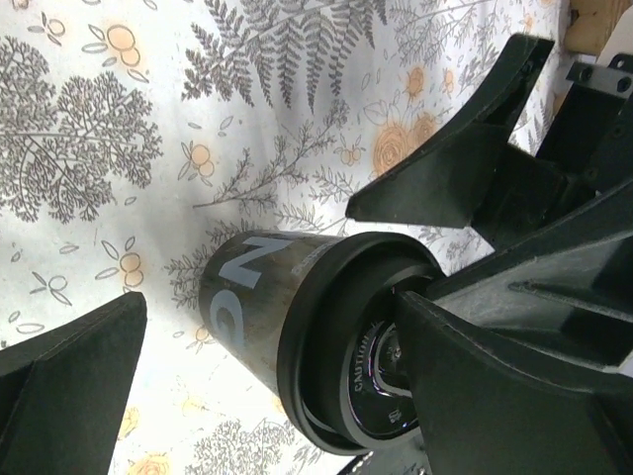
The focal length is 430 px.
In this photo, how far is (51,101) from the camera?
156 mm

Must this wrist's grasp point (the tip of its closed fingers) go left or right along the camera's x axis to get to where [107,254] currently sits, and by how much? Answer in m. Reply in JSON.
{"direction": "left", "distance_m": 0.078}

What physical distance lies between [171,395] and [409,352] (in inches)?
5.62

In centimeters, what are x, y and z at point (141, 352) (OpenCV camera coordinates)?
(-8.6, 5.7, 20.2)

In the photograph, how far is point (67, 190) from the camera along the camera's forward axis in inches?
6.51

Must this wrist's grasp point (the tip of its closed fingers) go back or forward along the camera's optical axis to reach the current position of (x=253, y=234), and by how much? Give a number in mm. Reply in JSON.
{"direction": "forward", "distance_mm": 74}

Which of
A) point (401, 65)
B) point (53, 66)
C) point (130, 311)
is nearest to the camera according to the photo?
point (130, 311)

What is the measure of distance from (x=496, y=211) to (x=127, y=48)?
0.197 metres

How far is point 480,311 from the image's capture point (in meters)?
0.159

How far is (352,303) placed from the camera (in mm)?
144

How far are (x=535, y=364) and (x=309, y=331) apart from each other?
75mm

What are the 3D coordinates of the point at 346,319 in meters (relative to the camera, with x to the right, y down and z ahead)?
(0.010, 0.027, 0.142)

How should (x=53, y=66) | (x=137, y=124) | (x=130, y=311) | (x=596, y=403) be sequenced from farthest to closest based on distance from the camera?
(x=137, y=124) → (x=53, y=66) → (x=130, y=311) → (x=596, y=403)

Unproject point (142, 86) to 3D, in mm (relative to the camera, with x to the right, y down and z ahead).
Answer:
(-76, -66, 180)

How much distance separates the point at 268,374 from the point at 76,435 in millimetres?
76

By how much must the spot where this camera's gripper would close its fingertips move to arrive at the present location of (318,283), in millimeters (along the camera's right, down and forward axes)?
(16, -4, 1)

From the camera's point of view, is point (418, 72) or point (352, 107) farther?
point (418, 72)

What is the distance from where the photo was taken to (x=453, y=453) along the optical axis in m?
0.104

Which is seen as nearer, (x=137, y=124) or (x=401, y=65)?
(x=137, y=124)

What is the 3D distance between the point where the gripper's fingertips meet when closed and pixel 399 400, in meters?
0.063

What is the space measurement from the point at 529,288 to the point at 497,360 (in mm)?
79

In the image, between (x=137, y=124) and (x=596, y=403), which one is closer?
(x=596, y=403)

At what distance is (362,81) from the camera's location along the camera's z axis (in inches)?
10.89

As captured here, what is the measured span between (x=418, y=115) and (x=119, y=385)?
0.282m

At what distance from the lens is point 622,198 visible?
0.145 m

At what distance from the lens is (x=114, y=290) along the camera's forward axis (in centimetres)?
18.6

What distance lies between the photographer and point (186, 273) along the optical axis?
21.2 cm
